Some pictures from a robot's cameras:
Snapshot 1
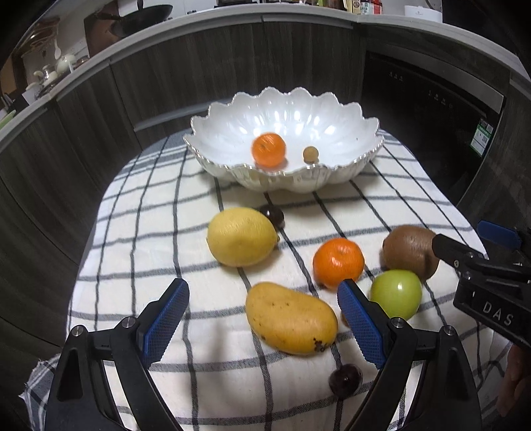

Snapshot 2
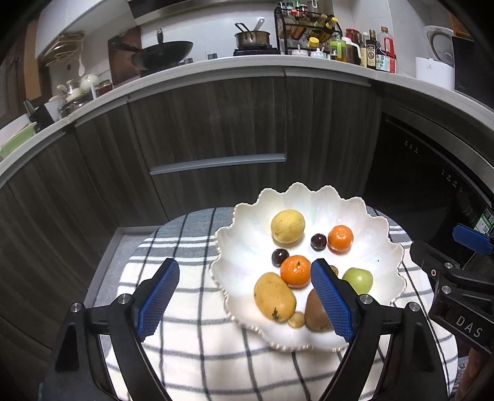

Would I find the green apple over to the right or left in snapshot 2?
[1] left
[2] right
2
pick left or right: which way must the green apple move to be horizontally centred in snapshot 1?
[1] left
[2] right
1
